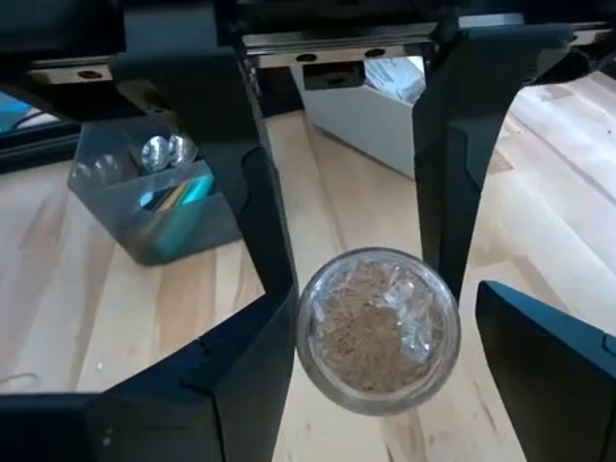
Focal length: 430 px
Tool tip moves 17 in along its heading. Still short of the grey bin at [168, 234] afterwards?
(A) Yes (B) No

(B) No

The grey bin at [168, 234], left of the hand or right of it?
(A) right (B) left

(B) left

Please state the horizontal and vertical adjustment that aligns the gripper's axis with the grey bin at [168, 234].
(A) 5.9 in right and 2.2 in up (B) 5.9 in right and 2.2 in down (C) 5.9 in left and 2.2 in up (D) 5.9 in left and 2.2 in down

(D) 5.9 in left and 2.2 in down

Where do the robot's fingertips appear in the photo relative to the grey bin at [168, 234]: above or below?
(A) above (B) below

(B) below

